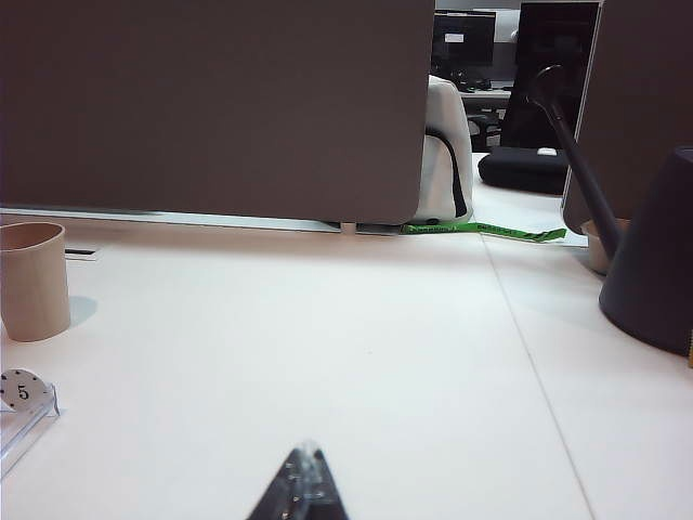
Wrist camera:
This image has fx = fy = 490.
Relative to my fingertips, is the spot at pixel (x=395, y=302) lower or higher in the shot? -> higher
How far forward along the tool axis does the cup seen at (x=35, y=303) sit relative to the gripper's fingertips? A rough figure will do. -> 11 inches
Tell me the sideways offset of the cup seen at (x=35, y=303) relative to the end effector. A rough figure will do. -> left 11 inches
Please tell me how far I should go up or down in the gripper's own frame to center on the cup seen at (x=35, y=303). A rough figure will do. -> down 7 inches
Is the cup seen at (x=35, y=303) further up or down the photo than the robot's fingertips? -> up
